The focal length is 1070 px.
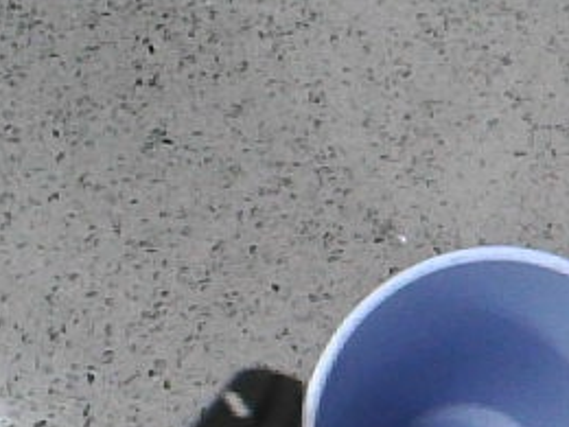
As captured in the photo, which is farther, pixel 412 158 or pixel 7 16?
pixel 7 16

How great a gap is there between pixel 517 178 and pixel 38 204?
5.81 inches

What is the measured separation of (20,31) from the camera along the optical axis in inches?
14.28

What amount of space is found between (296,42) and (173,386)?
116 millimetres

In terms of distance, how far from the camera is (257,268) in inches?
13.01

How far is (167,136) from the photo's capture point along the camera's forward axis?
347mm

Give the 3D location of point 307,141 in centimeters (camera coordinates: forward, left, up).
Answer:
(34.3, -0.7, 2.3)

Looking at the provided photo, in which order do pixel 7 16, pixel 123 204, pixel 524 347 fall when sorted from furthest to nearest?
pixel 7 16 → pixel 123 204 → pixel 524 347

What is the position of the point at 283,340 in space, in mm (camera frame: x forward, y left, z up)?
(322, 0, -37)

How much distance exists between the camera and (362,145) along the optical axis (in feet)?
1.121

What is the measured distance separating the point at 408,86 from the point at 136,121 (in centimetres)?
8.7

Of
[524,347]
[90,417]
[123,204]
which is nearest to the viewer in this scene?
[524,347]

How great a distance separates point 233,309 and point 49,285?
55 millimetres

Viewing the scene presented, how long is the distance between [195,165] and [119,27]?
0.056 meters

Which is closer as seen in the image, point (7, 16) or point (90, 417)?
point (90, 417)

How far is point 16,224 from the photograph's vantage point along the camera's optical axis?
34.0 centimetres

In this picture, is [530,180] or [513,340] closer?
[513,340]

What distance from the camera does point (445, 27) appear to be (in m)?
0.354

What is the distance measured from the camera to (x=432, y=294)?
0.225m

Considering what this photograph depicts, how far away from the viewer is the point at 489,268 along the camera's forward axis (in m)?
0.219

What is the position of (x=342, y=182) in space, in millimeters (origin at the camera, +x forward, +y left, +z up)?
(338, -18, 10)

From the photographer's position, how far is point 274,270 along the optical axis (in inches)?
12.99

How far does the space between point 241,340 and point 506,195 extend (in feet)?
0.303
